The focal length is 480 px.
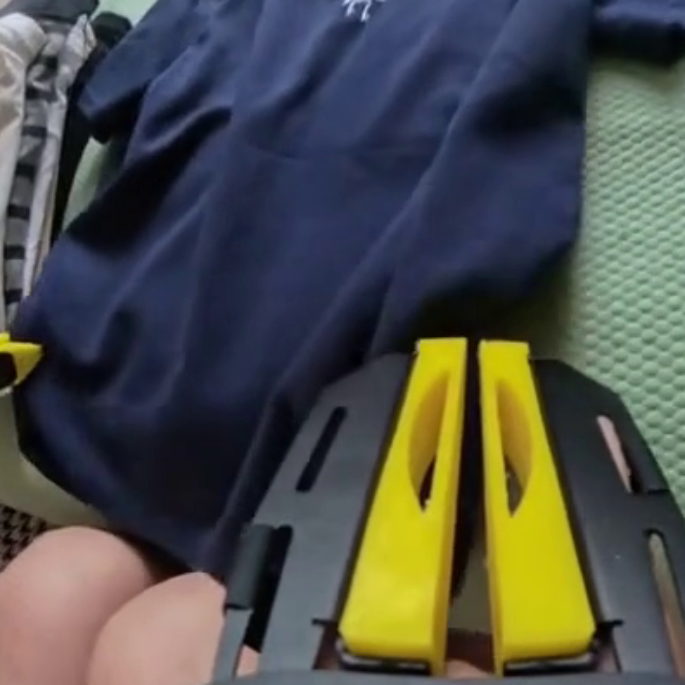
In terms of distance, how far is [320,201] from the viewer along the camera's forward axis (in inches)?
10.74

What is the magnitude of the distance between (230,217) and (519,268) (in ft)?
0.586

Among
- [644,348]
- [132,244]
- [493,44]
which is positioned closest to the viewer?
[644,348]

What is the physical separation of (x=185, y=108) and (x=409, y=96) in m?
0.181

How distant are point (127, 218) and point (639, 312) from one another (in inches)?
13.49

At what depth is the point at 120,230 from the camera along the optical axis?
34.9 cm

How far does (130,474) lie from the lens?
0.297 m

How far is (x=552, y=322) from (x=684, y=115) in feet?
0.473

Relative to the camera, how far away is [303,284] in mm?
262

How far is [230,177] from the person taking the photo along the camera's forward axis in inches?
11.85

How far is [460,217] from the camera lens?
215 millimetres

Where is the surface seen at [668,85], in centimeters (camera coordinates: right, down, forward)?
(17.3, -15.1, 20.8)

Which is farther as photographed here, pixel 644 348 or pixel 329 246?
pixel 329 246

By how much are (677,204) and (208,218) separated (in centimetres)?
26.8

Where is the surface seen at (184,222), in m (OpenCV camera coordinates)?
(-0.107, -0.078, 0.318)

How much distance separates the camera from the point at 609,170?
21.1cm

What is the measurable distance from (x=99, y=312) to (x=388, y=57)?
258mm

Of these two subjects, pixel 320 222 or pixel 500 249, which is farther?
pixel 320 222

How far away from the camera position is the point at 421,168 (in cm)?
25.2

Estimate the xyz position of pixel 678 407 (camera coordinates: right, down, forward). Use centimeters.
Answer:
(13.8, 2.7, 16.6)

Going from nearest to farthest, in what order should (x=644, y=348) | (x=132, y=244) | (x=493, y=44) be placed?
1. (x=644, y=348)
2. (x=493, y=44)
3. (x=132, y=244)

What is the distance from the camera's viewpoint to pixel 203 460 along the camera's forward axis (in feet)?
0.888

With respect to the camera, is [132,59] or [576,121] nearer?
[576,121]
